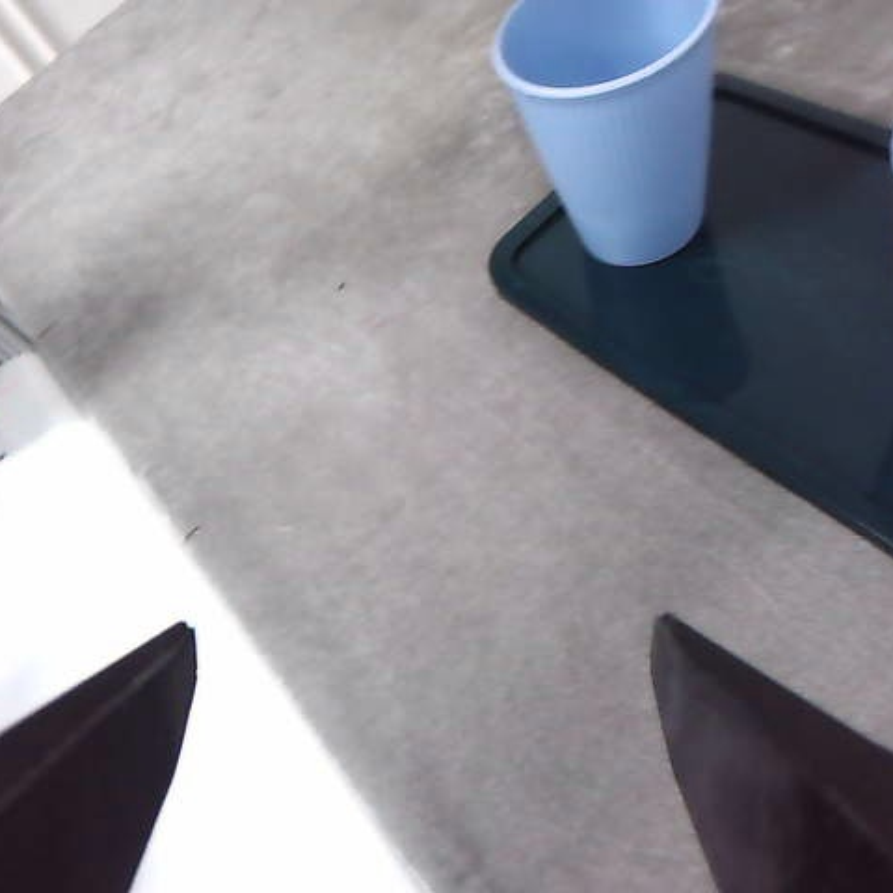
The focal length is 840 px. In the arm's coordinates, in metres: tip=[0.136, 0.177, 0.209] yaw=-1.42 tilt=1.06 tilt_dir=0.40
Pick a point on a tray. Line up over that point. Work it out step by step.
Tray: at (771, 335)
Going straight down, the gripper lands at: (658, 875)
Gap right in the image ≈ 0.078 m
Gap up in the image ≈ 0.190 m
Image right, in the arm's axes = (cos(yaw), sin(yaw)) = (cos(-1.42), sin(-1.42)) = (0.150, -0.989)
Image up, in the arm's axes = (-sin(yaw), cos(yaw)) = (0.989, 0.150)
Move = gap right * image right + gap up * image up = 0.078 * (0.150, -0.989) + 0.190 * (0.989, 0.150) = (0.200, -0.049) m
Target = tip + move = (0.136, 0.177) + (0.200, -0.049) = (0.336, 0.128) m
Length of the move = sqrt(0.200^2 + (-0.049)^2) = 0.206 m
Lined up already (within 0.02 m)? 0.206 >= 0.02, so no
